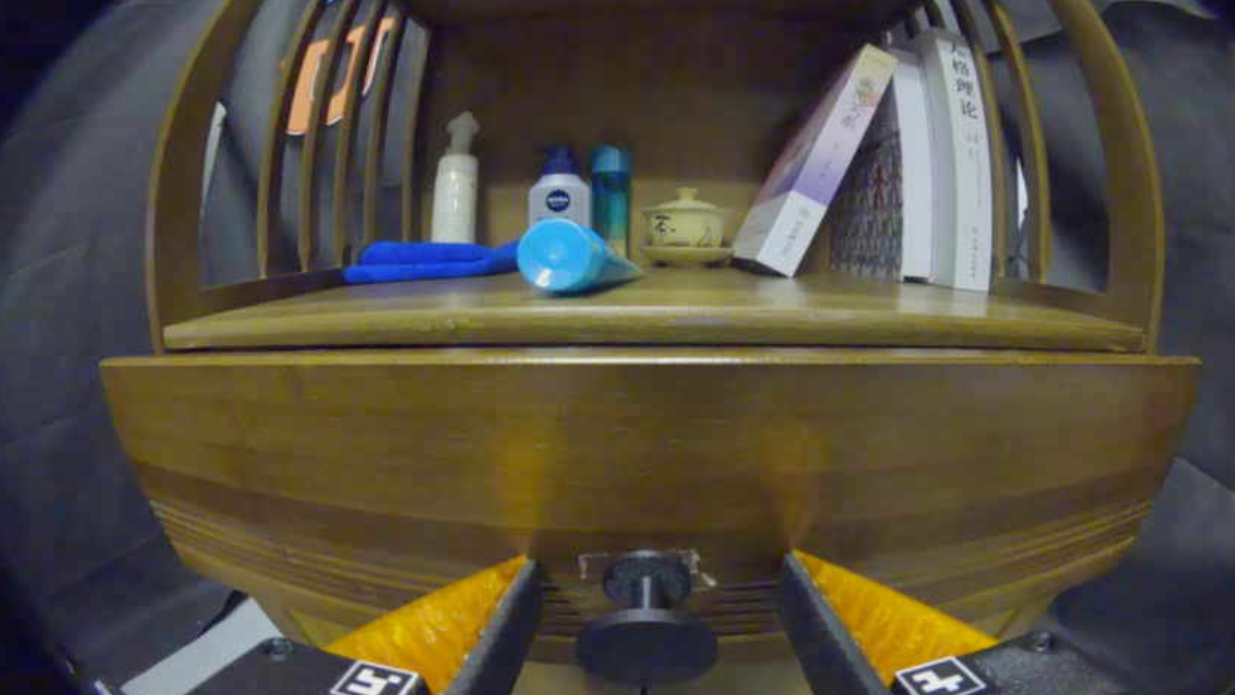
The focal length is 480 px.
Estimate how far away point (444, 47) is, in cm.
38.8
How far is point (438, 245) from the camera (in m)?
0.352
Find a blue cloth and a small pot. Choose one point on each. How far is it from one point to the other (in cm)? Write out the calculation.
Blue cloth: at (395, 260), depth ≈ 34.4 cm
Small pot: at (688, 220), depth ≈ 40.4 cm
Gap in the image plane ≈ 25.0 cm
Depth gap = 40.4 - 34.4 = 6.0 cm
Distance = sqrt(gap in the image plane^2 + depth gap^2) = sqrt(25.0^2 + 6.0^2) = 25.7 cm
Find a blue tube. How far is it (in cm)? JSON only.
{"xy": [568, 265], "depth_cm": 17.8}
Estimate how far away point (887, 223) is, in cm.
35.4
